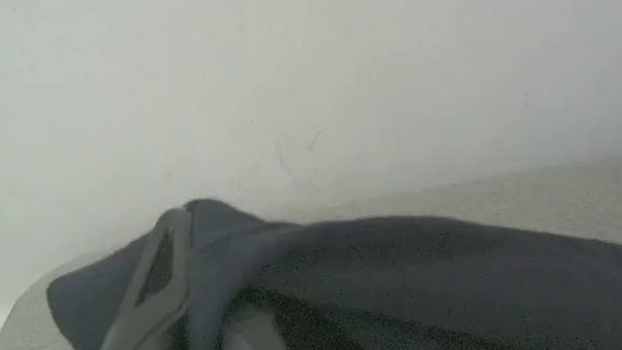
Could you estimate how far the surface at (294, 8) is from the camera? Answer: 0.530 m
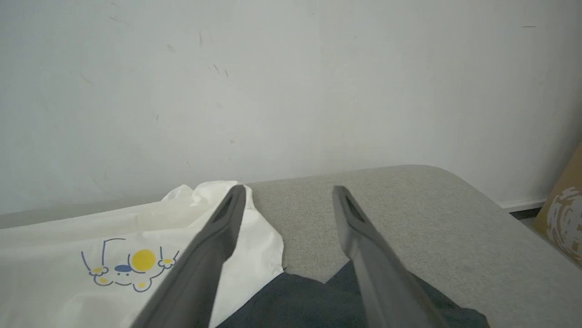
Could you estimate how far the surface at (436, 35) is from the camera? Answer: 0.446 m
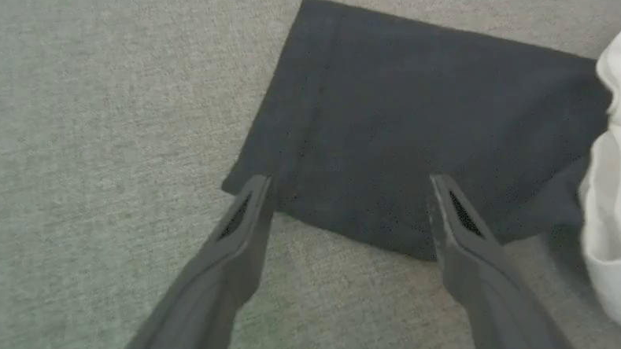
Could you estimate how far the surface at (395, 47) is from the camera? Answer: 0.165 m
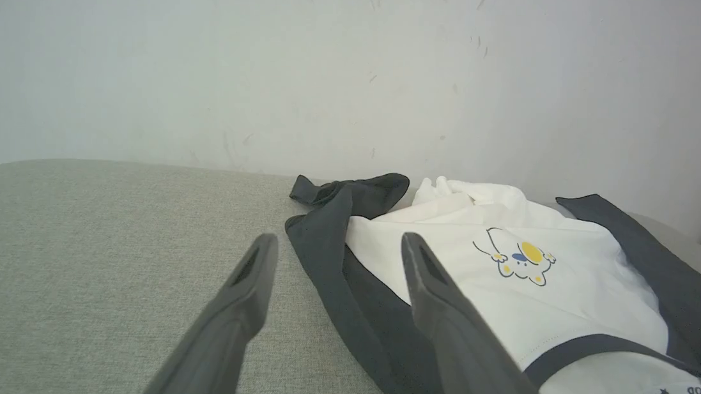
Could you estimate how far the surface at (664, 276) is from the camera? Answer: 0.311 m
